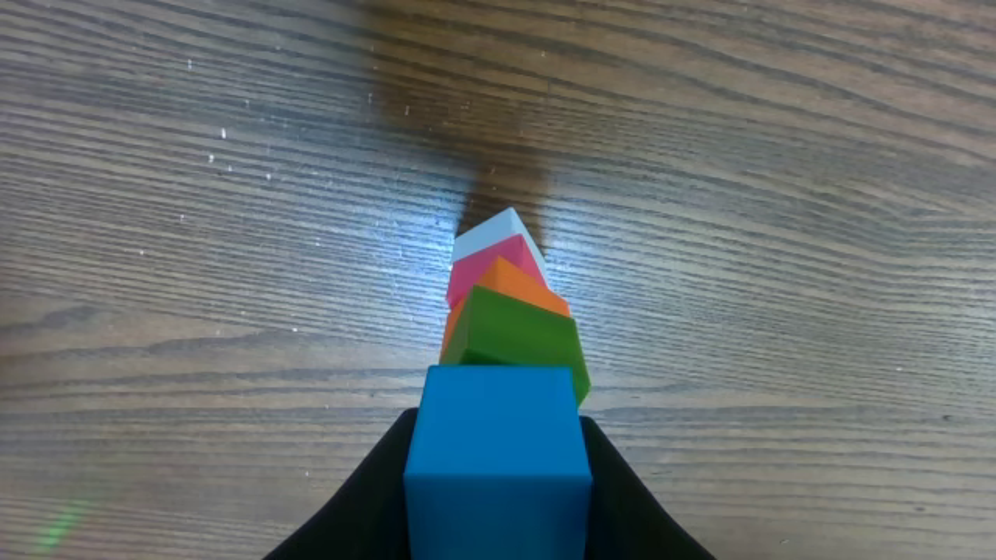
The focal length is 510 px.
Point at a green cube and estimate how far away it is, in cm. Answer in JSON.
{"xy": [509, 333], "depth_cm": 11.1}
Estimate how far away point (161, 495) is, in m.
0.26
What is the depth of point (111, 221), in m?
0.19
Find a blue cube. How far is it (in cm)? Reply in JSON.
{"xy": [495, 472], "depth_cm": 7.7}
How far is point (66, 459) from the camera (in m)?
0.25
